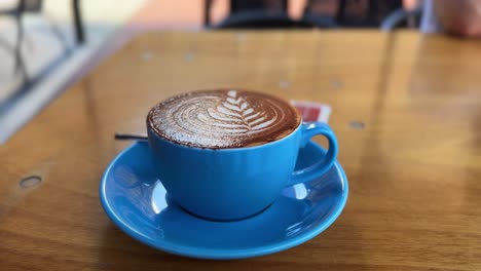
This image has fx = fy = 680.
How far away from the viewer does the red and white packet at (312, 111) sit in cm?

approx. 58.1 cm

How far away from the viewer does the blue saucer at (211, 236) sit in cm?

approx. 39.6 cm

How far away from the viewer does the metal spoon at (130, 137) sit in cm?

approx. 47.8 cm

